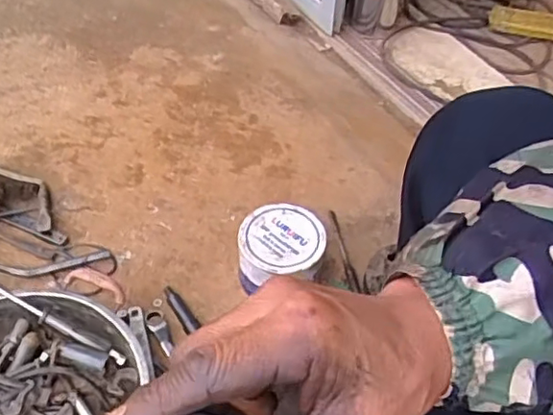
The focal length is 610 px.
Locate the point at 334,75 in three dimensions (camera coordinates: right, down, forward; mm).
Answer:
(133, -302, 1395)

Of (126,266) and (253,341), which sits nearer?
(253,341)

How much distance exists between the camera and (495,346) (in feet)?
0.896

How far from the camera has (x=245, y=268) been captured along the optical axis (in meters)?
0.863

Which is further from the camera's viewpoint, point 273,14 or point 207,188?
point 273,14

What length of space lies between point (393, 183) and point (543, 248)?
0.817m

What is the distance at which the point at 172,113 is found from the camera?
1192 millimetres

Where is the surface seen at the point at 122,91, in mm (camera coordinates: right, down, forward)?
(-316, -237, 1235)

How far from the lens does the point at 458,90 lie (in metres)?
1.391

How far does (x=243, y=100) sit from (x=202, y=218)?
0.313 m

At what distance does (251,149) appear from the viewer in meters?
1.122

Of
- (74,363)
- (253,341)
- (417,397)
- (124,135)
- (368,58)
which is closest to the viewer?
(253,341)

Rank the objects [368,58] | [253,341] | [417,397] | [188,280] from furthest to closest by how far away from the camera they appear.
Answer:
[368,58]
[188,280]
[417,397]
[253,341]

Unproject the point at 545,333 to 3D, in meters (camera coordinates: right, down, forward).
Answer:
(0.117, 0.055, 0.269)

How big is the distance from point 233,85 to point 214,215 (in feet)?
1.183

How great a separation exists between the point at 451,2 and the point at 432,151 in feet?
4.567

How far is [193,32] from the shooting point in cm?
141.1

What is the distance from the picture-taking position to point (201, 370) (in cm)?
23.1

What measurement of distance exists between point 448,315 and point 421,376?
31 mm

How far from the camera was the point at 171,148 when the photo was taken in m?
1.120

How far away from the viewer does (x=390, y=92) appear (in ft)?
4.486

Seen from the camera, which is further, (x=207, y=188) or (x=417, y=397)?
(x=207, y=188)

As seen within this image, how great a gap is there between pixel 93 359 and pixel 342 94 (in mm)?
806
